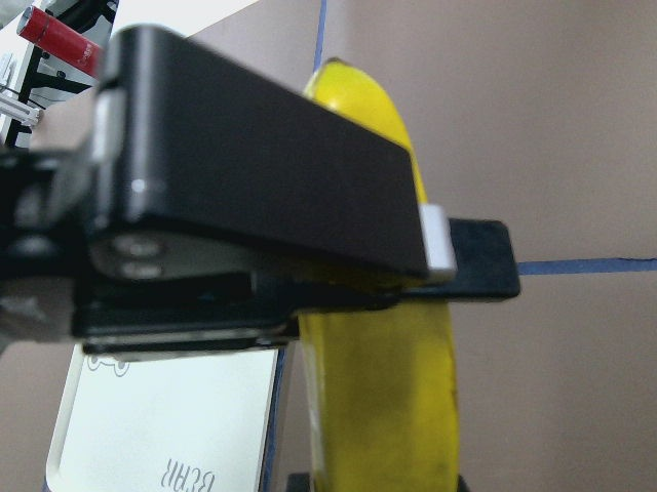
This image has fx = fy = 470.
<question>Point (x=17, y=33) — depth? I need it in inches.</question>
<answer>35.7 in or so.</answer>
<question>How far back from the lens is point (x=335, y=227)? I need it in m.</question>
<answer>0.072 m or so.</answer>
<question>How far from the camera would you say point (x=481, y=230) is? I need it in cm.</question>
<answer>Approximately 12.0 cm.</answer>
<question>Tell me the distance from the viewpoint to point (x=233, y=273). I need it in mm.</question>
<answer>Around 97 mm.</answer>
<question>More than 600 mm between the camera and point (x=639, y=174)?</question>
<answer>no</answer>
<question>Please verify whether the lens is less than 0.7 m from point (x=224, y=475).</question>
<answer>yes</answer>
